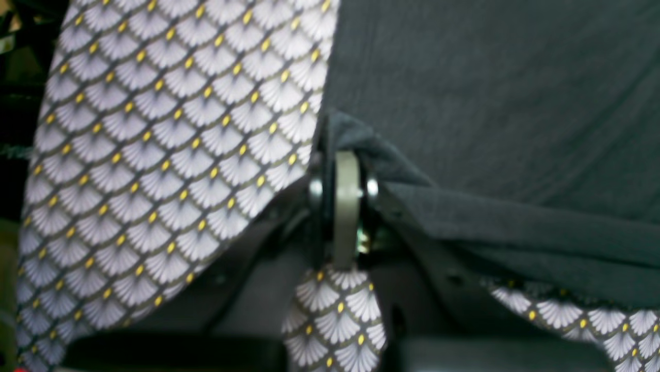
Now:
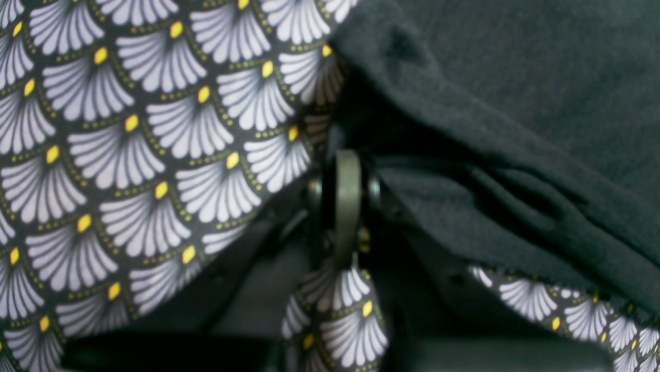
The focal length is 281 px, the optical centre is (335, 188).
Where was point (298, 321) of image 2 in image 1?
[303, 317]
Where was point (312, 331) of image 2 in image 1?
[312, 322]
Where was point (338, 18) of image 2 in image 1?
[297, 140]
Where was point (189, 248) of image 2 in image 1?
hidden
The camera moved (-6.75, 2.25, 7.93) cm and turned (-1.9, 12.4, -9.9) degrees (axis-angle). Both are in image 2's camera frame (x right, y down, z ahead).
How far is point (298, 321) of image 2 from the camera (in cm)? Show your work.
Match in image 1: (303, 317)
Lens distortion: small
Corrected for the turn = (303, 317) rotated by (1.9, -12.4, 9.9) degrees = (218, 300)
Disparity in x = 218 − 298 = -80 px
Pixels from centre = 218 − 335 = -117 px
Depth = (focal length × move right − pixels from centre × move ahead) / disparity = (281 × (-6.75) − (-117) × 7.93) / (-80) = (-1896.75 − (-927.81)) / (-80) = -968.94 / (-80) = 12.1 cm
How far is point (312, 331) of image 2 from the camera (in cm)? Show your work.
Match in image 1: (312, 322)
Lens distortion: small
Corrected for the turn = (312, 322) rotated by (1.9, -12.4, 9.9) degrees = (227, 306)
Disparity in x = 227 − 312 = -85 px
Pixels from centre = 227 − 335 = -108 px
Depth = (focal length × move right − pixels from centre × move ahead) / disparity = (281 × (-6.75) − (-108) × 7.93) / (-85) = (-1896.75 − (-856.44)) / (-85) = -1040.31 / (-85) = 12.2 cm
